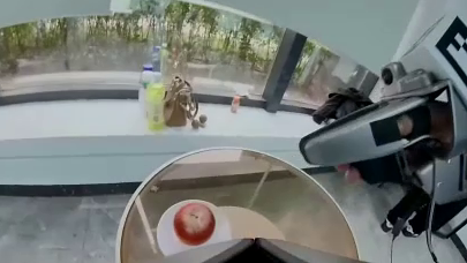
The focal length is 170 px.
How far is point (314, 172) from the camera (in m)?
1.53
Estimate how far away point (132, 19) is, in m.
0.63
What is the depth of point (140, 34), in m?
0.70
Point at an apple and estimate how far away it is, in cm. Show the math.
Pixel: (193, 220)
Endpoints: (173, 223), (215, 223)
Apparent size = 215 - 173 = 42 px
Real size: about 8.0 cm
Distance from the camera = focal length * real size / apparent size = 170 * 8.0 / 42 = 32.4 cm
